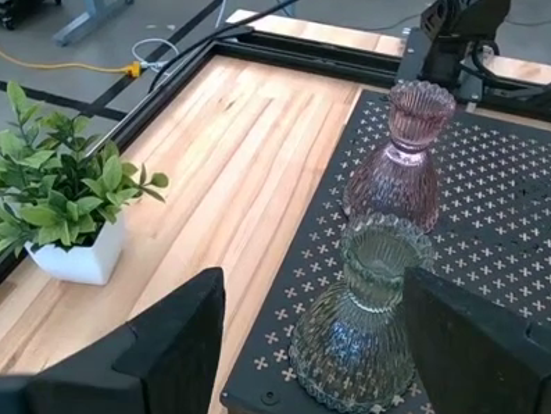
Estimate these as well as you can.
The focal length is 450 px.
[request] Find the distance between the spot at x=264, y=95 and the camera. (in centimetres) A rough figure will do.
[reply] About 69 cm
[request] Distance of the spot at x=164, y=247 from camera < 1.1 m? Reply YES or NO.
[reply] YES
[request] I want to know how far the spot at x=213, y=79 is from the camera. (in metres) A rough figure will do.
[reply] About 0.72 m
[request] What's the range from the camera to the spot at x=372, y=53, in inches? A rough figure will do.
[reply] About 30 in
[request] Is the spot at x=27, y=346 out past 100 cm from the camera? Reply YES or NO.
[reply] NO
